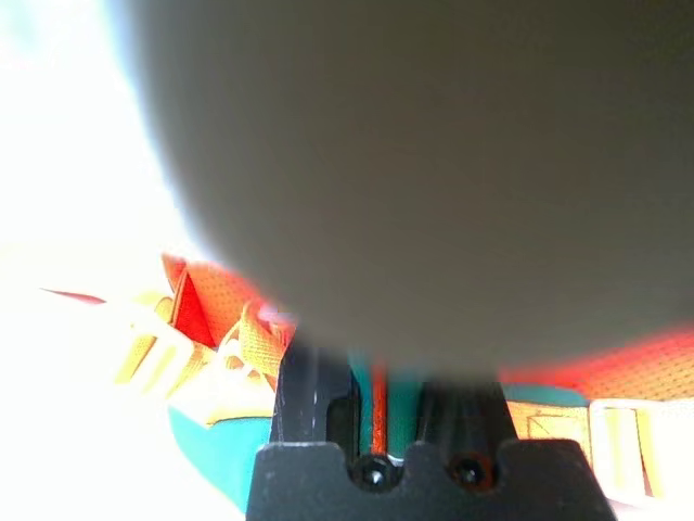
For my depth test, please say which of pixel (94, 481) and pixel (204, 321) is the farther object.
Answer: Pixel (94, 481) is deeper.
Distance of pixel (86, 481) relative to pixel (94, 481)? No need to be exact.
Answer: Roughly 4 mm in a straight line.
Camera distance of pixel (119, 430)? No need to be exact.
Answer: It's 194 mm away.
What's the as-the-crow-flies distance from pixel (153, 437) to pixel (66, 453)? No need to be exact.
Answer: About 43 mm apart.
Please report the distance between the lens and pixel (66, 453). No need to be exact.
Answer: About 195 mm.
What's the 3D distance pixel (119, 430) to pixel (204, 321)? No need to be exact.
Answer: They're about 85 mm apart.
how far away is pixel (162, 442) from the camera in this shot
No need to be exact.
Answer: 191 mm or so.
